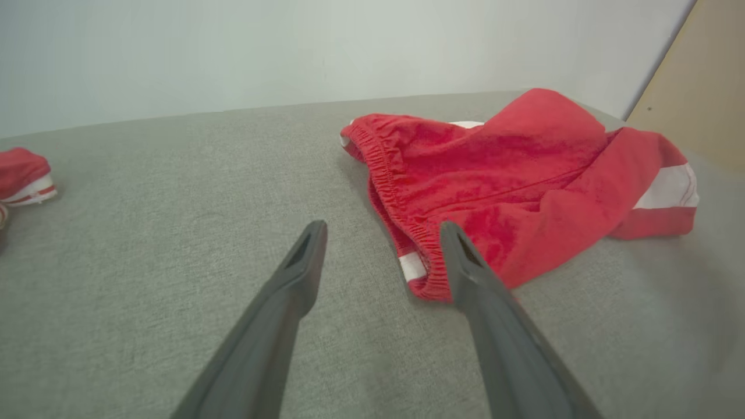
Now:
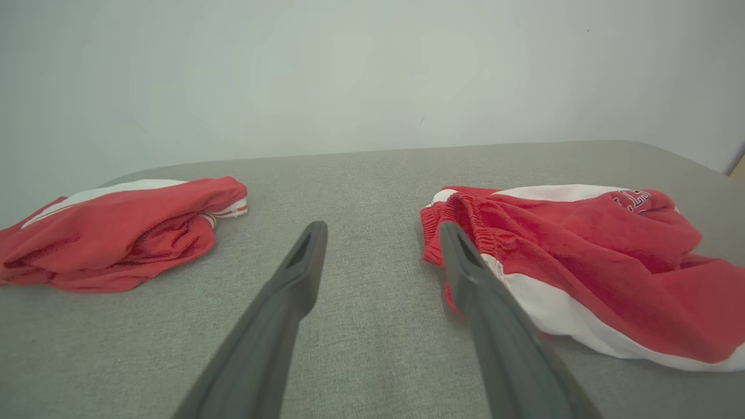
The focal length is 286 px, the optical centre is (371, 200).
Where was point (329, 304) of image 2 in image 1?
[154, 310]
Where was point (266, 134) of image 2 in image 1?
[127, 93]
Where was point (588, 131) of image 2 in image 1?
[495, 83]
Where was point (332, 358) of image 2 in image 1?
[148, 386]
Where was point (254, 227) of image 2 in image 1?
[66, 214]
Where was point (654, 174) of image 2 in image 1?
hidden
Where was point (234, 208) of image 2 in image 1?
[33, 191]
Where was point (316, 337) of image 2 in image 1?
[129, 359]
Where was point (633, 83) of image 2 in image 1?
[535, 34]
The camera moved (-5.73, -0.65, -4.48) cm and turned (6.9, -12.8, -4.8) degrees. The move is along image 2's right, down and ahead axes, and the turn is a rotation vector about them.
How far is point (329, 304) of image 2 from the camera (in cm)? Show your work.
Same point in image 1: (154, 310)
Lens distortion: small
Corrected for the turn = (154, 310) rotated by (-6.9, 12.8, 4.8) degrees = (225, 319)
Parallax in x = 225 - 329 = -104 px
Pixels from centre = 225 - 371 = -146 px
Depth = (focal length · move right - pixels from centre · move ahead) / parallax = (286 · (-5.73) - (-146) · (-4.48)) / (-104) = (-1638.78 - 654.08) / (-104) = -2292.86 / (-104) = 22.0 cm
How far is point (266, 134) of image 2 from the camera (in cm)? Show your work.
Same point in image 1: (127, 93)
Lens distortion: too large to triangulate
Depth by eye ≈ 60.6 cm
